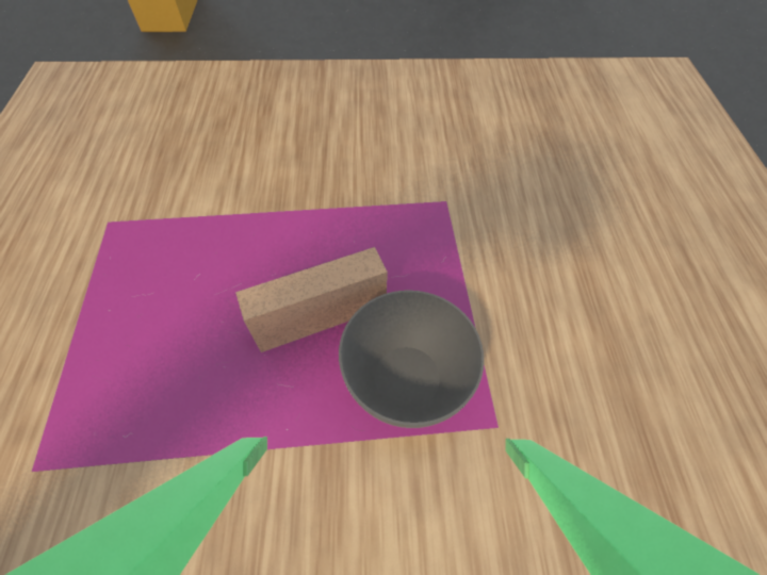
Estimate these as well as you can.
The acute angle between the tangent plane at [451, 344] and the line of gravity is 32°.
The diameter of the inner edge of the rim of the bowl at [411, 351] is 12.4 cm.
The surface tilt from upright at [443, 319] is 20°.
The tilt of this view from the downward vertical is 32°.
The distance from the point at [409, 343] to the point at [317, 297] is 11.0 cm.
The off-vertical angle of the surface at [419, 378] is 90°.
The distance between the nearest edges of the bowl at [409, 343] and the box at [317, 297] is 1.8 cm.
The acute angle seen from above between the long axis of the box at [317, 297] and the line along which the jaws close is 23°.
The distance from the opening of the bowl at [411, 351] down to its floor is 6.1 cm.
